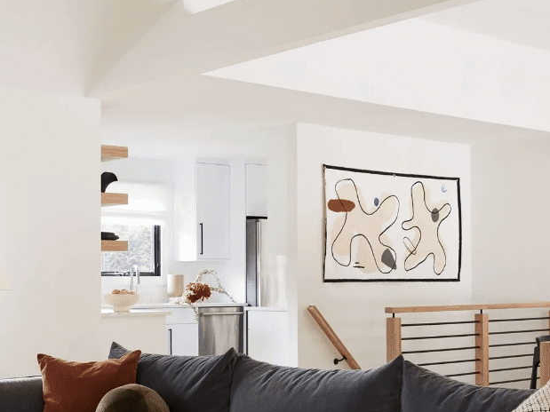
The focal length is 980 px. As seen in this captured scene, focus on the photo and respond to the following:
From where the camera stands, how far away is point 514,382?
9139 mm

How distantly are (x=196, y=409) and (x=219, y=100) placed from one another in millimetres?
3182

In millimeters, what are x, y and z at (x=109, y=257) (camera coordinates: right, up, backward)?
(-1647, -515, -9671)

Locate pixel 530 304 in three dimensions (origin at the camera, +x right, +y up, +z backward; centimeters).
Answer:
(210, -82, -828)

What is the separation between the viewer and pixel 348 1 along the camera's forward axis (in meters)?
4.88

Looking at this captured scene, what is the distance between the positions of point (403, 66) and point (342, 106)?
1.76 ft

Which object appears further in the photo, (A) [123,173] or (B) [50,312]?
(A) [123,173]

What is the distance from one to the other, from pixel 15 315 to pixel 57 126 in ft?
4.17

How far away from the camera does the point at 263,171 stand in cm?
990

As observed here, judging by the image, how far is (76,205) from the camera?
6.46 metres

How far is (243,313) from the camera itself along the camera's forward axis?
28.9ft

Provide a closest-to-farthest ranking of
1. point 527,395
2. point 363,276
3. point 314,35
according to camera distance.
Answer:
point 527,395
point 314,35
point 363,276

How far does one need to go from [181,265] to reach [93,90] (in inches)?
142

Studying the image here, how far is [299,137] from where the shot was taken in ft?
25.8

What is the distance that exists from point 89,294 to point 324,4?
102 inches

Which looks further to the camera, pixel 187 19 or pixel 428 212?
pixel 428 212

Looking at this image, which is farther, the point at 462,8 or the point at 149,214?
the point at 149,214

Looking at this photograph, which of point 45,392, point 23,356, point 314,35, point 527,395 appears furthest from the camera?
point 23,356

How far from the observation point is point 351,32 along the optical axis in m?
4.92

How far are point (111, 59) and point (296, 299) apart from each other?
254 centimetres

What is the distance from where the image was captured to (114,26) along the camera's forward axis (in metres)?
6.05

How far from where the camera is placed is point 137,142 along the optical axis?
871 centimetres

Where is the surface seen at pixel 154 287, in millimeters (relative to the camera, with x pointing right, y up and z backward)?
(-1207, -810, -9703)
